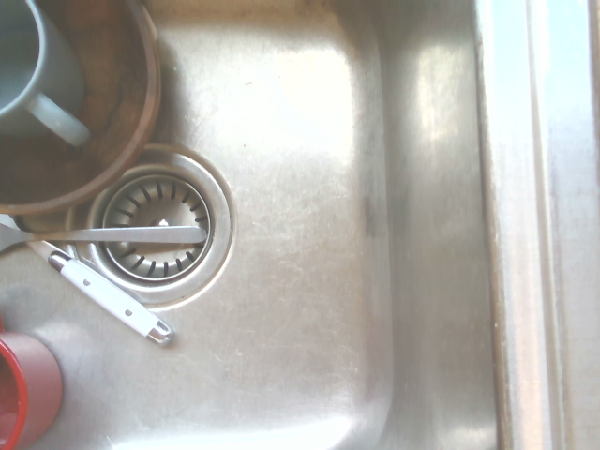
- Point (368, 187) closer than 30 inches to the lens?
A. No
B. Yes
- B
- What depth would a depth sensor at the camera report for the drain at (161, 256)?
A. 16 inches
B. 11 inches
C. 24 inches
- A
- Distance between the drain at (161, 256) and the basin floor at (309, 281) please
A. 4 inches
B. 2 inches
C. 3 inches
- A
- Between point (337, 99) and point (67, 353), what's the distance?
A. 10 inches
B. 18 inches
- A
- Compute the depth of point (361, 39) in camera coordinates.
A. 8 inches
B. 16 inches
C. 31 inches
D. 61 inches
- B
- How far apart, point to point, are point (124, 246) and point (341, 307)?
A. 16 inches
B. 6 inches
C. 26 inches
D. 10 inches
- B
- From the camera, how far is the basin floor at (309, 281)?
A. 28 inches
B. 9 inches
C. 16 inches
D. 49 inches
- C
